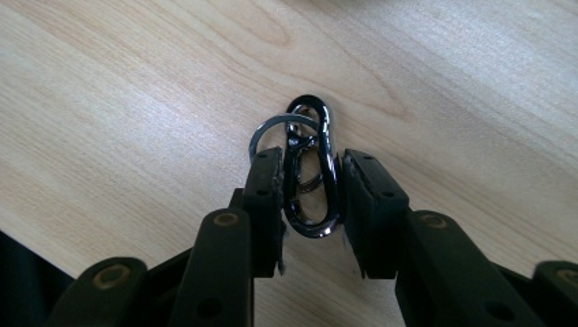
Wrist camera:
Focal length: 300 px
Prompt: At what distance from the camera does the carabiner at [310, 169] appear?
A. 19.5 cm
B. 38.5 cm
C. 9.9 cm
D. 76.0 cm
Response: C

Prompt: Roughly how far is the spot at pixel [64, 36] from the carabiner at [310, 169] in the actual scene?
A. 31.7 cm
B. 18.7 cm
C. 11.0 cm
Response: C

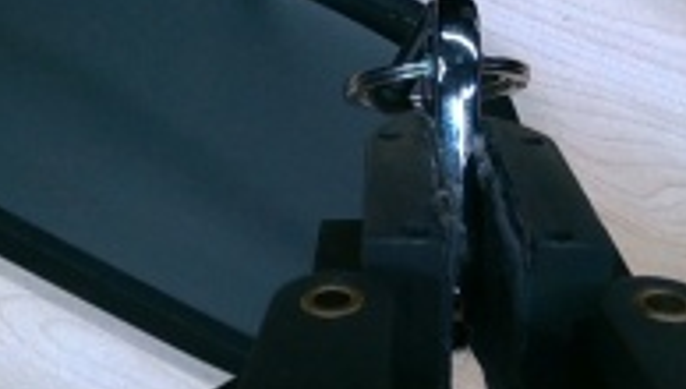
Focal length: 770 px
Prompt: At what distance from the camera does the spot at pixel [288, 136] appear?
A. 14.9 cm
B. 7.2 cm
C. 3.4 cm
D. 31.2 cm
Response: D

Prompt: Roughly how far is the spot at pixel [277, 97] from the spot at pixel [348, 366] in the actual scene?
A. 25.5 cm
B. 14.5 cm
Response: A

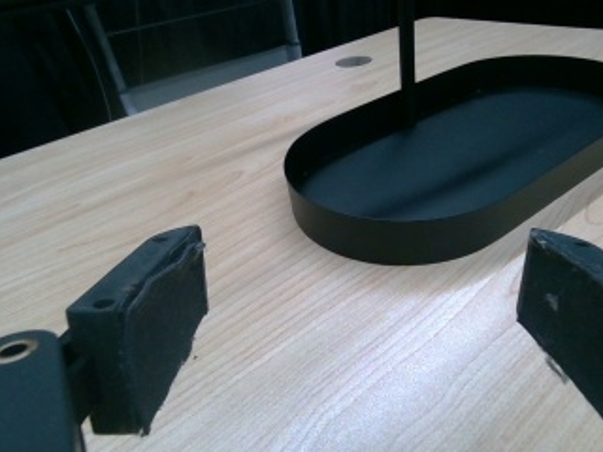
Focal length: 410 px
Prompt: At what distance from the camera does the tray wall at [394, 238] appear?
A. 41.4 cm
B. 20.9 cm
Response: B

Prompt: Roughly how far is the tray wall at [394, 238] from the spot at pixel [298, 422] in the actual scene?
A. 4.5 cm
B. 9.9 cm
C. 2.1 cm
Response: B

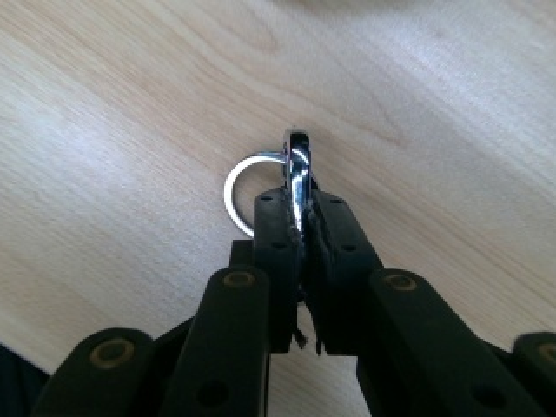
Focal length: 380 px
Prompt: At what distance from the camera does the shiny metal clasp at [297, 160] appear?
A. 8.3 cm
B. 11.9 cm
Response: A

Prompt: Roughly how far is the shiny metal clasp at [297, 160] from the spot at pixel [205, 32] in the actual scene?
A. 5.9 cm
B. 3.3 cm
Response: A

